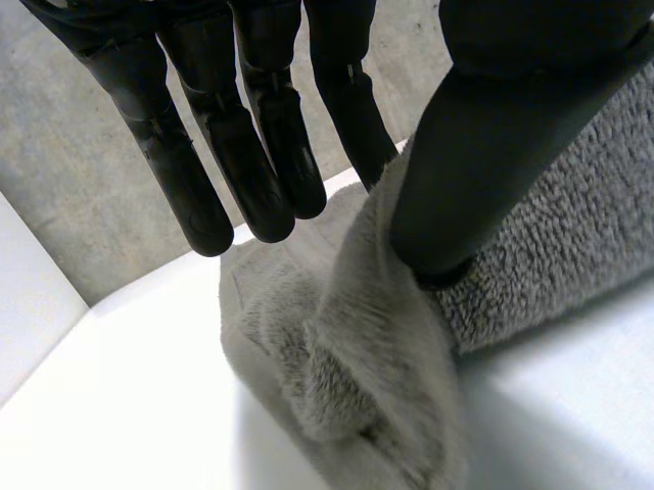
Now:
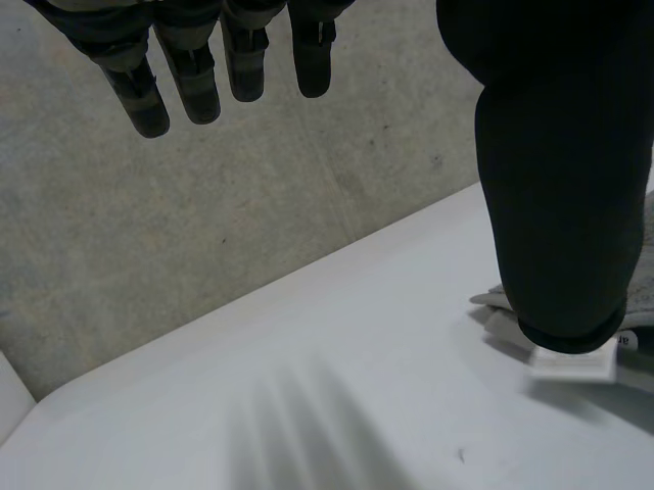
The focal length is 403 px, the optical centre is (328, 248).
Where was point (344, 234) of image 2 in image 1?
[390, 133]
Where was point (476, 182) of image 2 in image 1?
hidden
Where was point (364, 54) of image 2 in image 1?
out of view
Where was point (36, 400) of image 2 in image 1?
[89, 306]
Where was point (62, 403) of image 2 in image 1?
[113, 305]
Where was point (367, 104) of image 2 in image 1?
out of view
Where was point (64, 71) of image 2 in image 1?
out of view
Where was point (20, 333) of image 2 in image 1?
[67, 241]
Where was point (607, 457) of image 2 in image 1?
out of view
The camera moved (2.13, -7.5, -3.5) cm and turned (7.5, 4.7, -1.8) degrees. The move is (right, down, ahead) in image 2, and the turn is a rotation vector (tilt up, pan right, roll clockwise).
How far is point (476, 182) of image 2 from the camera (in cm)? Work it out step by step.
In image 1: hidden, so can't triangulate
Estimated depth ≈ 79.2 cm
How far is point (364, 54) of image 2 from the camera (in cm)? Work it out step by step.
In image 1: out of view, so can't triangulate
Estimated depth ≈ 69.3 cm
